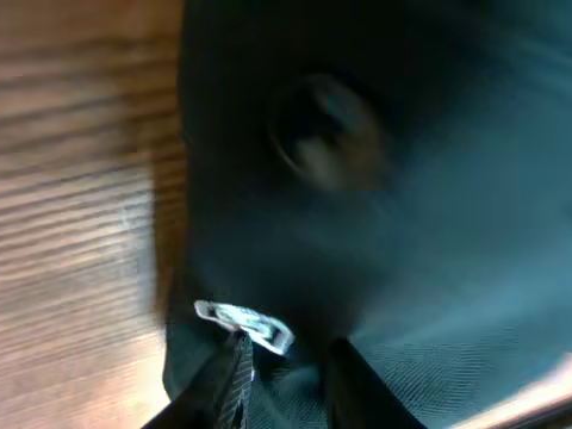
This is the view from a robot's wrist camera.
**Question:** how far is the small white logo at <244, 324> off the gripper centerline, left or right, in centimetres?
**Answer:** left 1.2 cm

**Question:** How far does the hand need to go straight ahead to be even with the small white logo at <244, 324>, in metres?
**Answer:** 0.014 m

